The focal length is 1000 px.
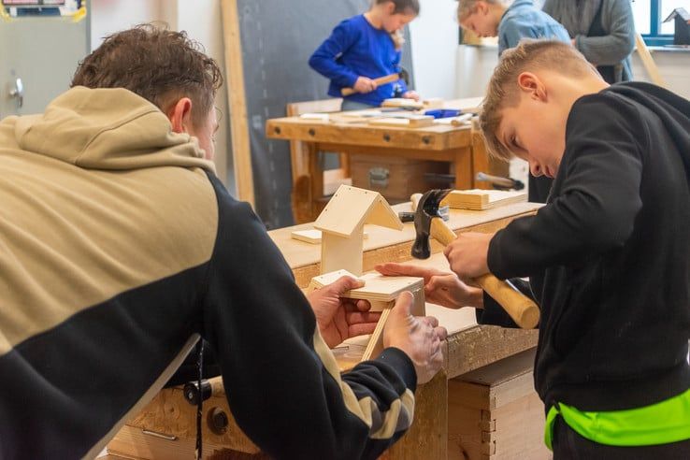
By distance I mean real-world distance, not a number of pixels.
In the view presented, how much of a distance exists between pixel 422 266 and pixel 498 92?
0.50 meters

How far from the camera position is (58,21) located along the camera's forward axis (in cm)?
563

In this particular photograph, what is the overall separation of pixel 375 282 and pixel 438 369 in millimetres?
281

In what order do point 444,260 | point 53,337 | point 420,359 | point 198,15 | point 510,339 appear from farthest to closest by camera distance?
point 198,15, point 444,260, point 510,339, point 420,359, point 53,337

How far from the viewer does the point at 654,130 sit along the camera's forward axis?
6.00ft

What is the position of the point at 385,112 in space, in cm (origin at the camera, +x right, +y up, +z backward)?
(26, 76, -643)

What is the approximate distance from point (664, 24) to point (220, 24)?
12.8 feet

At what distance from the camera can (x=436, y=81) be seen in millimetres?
9750

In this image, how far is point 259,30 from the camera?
748 centimetres

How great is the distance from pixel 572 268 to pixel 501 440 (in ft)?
2.61

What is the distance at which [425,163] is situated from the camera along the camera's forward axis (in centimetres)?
638

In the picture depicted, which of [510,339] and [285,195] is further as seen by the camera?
[285,195]

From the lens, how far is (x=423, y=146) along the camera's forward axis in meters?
5.59

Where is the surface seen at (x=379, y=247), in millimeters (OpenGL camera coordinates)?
(95, -48, -2777)

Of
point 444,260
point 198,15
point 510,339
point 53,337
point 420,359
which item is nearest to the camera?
point 53,337

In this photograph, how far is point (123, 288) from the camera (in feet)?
4.60

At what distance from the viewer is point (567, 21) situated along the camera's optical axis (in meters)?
5.86

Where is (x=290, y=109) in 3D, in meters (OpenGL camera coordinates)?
(-0.40, 0.87, -7.22)

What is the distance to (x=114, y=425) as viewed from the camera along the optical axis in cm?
146

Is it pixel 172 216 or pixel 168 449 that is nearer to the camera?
pixel 172 216

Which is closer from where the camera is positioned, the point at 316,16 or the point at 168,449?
the point at 168,449

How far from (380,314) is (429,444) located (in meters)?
0.30

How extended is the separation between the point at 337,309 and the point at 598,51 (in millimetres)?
4056
